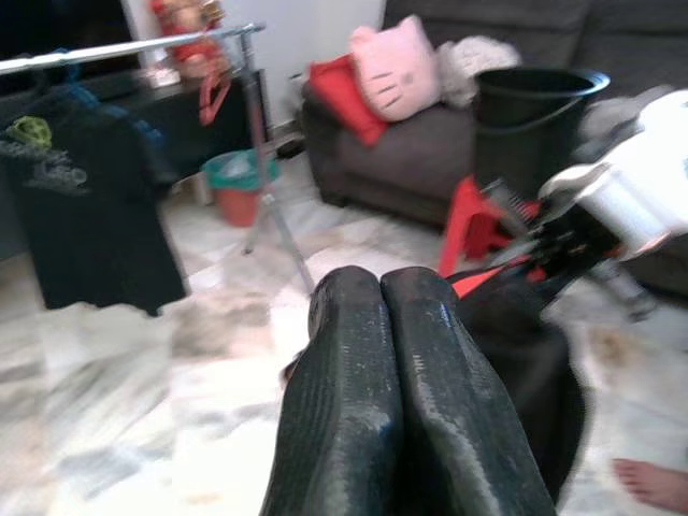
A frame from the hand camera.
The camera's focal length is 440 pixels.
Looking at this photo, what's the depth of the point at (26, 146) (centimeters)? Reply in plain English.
From the lens, the point at (26, 146) is about 87.5 centimeters away.

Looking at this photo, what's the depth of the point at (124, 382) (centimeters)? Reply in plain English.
From the lens, the point at (124, 382) is about 106.0 centimeters away.

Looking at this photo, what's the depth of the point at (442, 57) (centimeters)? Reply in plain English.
From the lens, the point at (442, 57) is about 144.0 centimeters away.

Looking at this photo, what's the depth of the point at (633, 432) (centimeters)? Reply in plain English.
From the lens, the point at (633, 432) is about 99.4 centimeters away.

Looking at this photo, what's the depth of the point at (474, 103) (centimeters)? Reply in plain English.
From the lens, the point at (474, 103) is about 100.4 centimeters away.

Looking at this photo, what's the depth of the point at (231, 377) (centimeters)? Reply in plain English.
From the lens, the point at (231, 377) is about 107.8 centimeters away.

